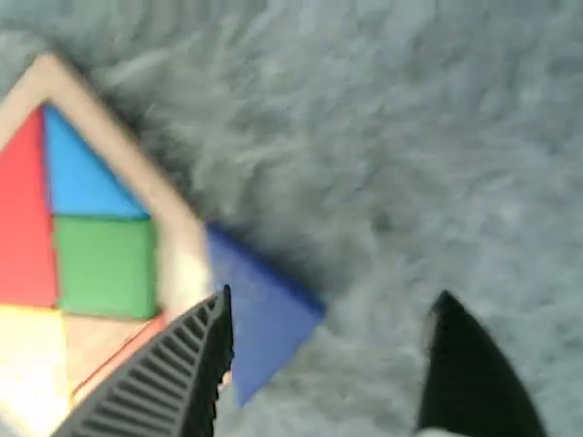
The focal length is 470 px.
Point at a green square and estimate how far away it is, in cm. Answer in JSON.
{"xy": [106, 256], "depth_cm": 16.1}
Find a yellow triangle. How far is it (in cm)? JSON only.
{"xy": [6, 347], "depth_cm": 17.9}
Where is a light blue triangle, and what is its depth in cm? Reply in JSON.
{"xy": [85, 188], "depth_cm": 15.6}
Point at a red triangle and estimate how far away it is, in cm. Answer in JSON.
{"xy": [2, 251], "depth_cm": 16.7}
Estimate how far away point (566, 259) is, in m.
0.146
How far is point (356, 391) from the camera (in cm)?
17.1
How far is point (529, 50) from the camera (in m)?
0.132
